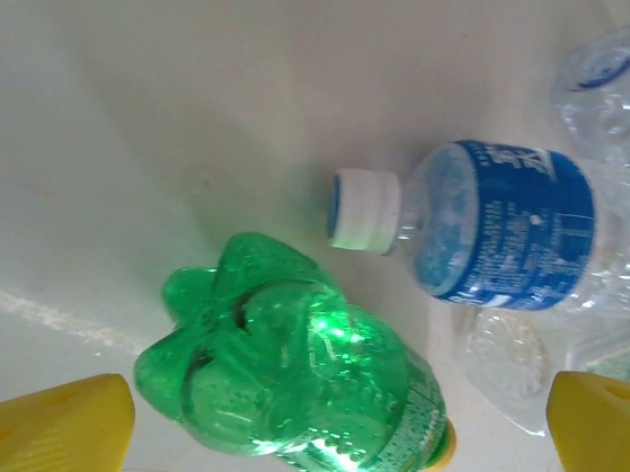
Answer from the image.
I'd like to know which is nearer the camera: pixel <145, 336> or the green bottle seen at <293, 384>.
Looks like the green bottle seen at <293, 384>.

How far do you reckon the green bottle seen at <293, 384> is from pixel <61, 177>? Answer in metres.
Looks like 0.096 metres.

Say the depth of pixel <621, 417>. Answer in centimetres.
I'd say 6.9 centimetres.

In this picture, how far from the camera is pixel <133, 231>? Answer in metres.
That's 0.153 metres.

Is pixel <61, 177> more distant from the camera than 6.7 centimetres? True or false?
True.

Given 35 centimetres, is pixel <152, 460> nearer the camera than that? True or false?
True.

